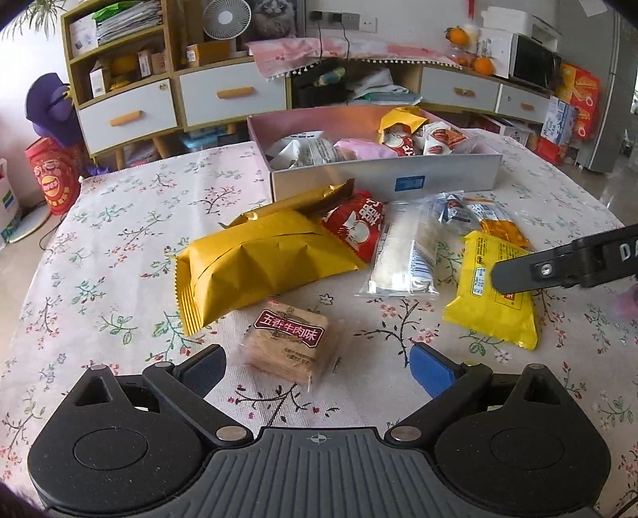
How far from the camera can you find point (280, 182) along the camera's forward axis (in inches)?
8.46

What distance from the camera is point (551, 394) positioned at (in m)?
0.067

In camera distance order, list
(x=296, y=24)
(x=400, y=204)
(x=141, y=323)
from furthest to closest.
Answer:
1. (x=296, y=24)
2. (x=400, y=204)
3. (x=141, y=323)

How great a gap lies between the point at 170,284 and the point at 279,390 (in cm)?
11.5

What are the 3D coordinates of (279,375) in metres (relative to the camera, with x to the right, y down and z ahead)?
(-0.021, 0.051, 0.146)

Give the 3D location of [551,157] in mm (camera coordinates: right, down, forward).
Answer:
(1327, -677, 1227)

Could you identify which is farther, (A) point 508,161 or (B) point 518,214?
(A) point 508,161

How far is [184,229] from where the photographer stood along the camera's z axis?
0.242m

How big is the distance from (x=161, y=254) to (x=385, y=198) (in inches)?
7.77

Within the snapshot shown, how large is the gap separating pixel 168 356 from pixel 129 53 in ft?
3.846

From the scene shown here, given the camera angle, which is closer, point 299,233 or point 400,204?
point 299,233

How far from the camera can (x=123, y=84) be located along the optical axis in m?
0.692

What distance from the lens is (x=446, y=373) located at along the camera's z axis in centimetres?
9.8

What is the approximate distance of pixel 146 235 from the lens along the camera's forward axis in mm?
237

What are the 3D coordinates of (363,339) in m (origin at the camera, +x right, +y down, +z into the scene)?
(0.025, 0.036, 0.165)

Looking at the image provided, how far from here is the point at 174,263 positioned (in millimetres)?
212

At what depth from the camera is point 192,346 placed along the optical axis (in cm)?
16.1

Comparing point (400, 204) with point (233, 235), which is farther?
point (400, 204)

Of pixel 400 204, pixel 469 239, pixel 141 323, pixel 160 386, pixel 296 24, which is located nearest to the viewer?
pixel 160 386

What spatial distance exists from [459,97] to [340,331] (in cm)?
131.4

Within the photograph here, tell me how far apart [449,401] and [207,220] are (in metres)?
0.238

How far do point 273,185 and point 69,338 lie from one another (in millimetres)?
196

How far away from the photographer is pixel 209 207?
26.4 centimetres
